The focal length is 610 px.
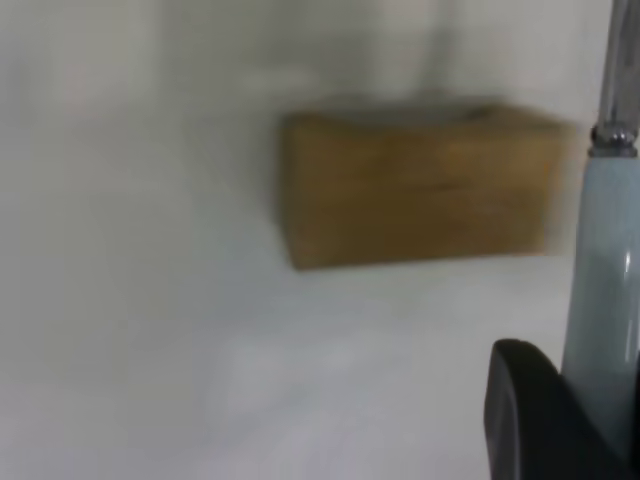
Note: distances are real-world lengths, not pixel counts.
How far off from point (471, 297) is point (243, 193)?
0.084 metres

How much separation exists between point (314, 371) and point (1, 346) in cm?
9.4

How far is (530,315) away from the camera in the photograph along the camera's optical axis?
0.692 feet

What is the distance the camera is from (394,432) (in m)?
0.219

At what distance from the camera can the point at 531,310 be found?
0.690ft

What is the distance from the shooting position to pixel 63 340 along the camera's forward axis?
7.12 inches

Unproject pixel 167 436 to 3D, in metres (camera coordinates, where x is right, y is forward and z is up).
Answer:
(-0.052, 0.201, -0.062)

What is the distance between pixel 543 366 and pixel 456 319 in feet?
0.302

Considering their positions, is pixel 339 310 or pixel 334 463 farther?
pixel 334 463

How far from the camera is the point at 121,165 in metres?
0.165

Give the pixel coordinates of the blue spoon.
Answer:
(599, 289)

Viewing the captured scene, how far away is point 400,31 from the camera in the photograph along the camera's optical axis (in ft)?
0.541

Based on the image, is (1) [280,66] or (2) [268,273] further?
(2) [268,273]

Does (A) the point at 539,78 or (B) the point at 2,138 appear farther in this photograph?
(A) the point at 539,78

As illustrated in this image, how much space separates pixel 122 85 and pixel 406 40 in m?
0.075

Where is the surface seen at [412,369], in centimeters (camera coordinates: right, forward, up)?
(2.9, 21.0, -4.2)

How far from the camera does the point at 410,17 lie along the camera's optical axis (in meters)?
0.164

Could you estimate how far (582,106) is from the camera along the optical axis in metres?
0.184
